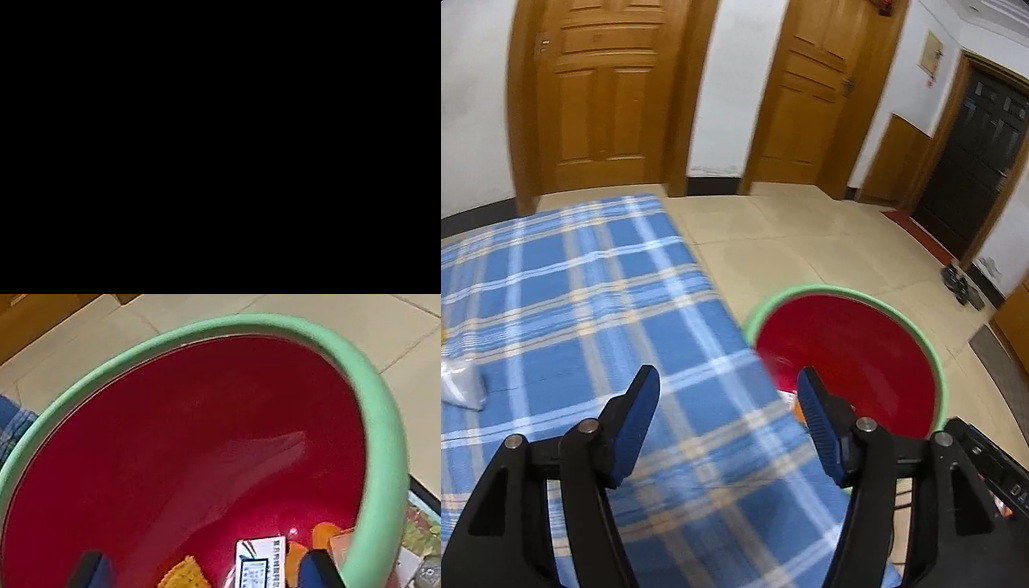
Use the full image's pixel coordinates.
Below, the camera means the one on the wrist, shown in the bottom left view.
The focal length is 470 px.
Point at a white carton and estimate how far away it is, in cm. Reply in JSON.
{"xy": [254, 585], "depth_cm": 41.8}
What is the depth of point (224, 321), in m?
0.282
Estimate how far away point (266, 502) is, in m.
0.436
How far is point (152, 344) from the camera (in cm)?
30.8
